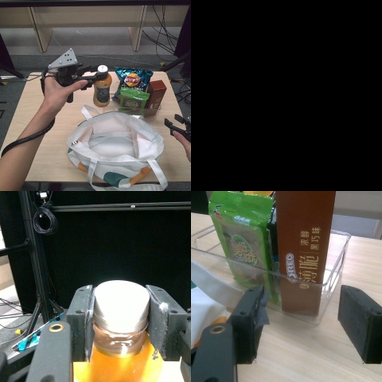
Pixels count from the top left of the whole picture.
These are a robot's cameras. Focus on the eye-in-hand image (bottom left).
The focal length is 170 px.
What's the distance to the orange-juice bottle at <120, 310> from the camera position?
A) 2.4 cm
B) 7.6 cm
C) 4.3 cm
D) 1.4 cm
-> B) 7.6 cm
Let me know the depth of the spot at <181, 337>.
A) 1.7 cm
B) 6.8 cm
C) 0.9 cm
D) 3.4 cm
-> B) 6.8 cm
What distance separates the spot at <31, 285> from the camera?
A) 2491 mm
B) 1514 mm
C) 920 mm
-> B) 1514 mm
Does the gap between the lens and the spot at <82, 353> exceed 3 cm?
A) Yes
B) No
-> A) Yes
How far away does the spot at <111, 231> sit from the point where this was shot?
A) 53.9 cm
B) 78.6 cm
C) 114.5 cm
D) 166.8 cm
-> C) 114.5 cm
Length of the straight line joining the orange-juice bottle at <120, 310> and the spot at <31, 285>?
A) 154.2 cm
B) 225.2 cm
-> A) 154.2 cm
